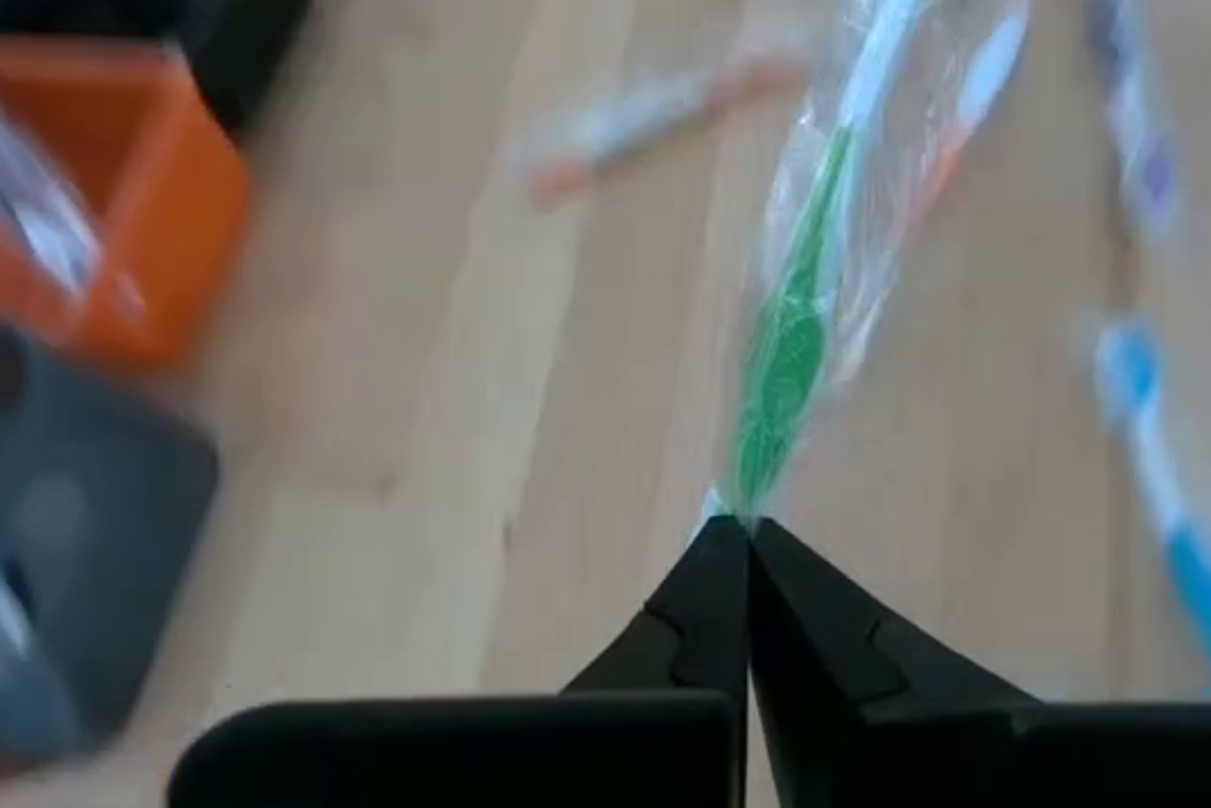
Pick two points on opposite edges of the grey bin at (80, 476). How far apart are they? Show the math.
True size ~ 12.1 cm
Opposite edges: (79, 370), (79, 752)
Apparent size = 752 - 370 = 382 px
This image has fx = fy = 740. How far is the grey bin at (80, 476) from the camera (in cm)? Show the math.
Distance from the camera = focal length * true size / apparent size = 740 * 12.1 / 382 = 23.4 cm
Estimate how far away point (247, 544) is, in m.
0.261
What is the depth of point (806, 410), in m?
0.246
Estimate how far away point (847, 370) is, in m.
0.248
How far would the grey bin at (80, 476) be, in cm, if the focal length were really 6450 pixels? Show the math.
Distance from the camera = focal length * true size / apparent size = 6450 * 12.1 / 382 = 204.3 cm
